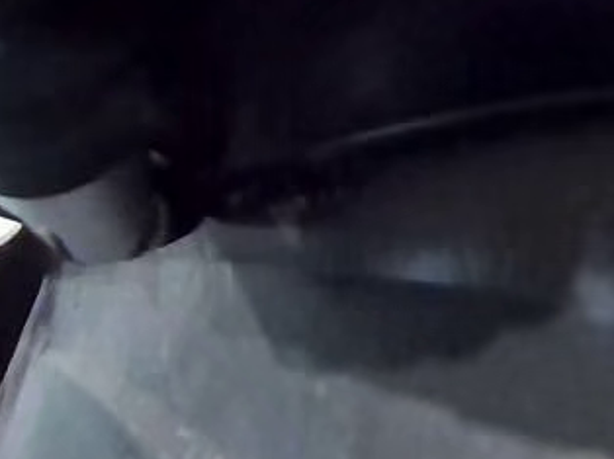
Check whether the distance from the camera to the surface at (575, 215) is below 5 cm. Return a boolean. false
Depth reading at the surface at (491, 430)? 8.6 cm
From the camera, how far is the surface at (73, 102)? 7.3 cm
